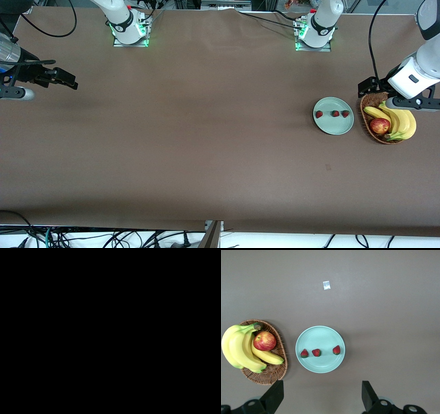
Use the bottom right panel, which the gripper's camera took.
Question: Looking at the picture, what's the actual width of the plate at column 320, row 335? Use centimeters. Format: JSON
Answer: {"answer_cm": 19.9}

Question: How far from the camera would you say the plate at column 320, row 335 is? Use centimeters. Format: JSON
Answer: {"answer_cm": 53.6}

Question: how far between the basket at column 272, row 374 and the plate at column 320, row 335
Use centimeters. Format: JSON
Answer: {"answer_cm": 27.2}

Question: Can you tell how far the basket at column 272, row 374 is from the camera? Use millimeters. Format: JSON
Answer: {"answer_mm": 570}

